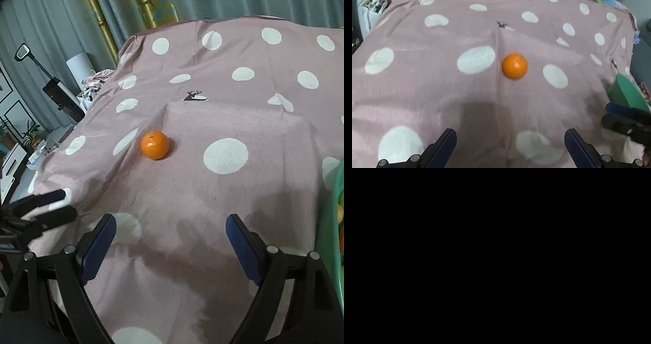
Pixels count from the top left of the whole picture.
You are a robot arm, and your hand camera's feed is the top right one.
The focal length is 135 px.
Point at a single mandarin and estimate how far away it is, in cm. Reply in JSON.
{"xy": [514, 65], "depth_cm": 22.4}
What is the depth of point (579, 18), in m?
0.548
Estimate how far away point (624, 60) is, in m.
0.578
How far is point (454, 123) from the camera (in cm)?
15.1
